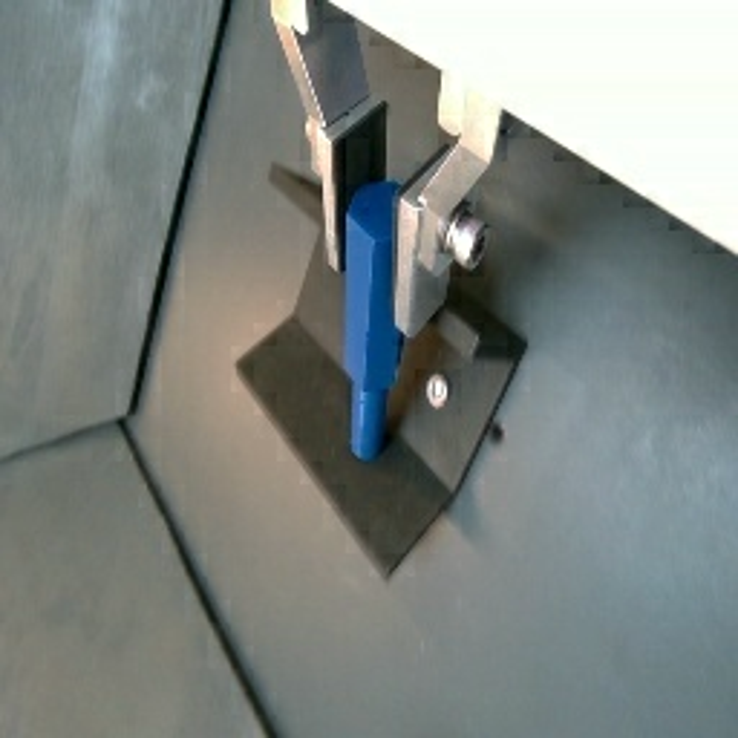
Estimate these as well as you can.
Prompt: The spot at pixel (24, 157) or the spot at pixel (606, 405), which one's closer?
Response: The spot at pixel (606, 405)

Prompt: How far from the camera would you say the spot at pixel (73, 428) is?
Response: 15.4 inches

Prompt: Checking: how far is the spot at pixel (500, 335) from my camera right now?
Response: 6.7 inches

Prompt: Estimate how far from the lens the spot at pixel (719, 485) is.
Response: 5.7 inches

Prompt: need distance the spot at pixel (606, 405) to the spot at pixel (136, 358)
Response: 13.7 inches

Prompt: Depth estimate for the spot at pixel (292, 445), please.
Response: 8.5 inches

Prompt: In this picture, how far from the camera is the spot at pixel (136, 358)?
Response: 14.7 inches

